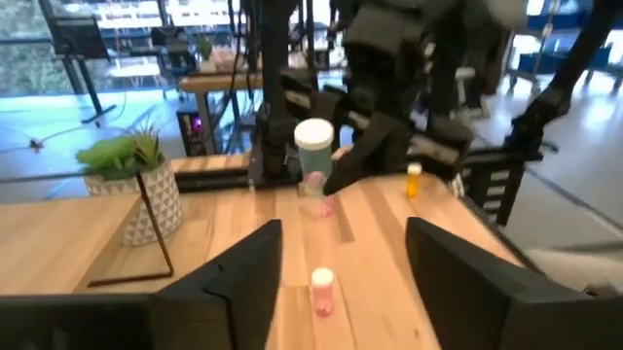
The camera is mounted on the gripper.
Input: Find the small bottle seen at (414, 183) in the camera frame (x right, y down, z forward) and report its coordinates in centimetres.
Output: (20.3, 1.1, 64.5)
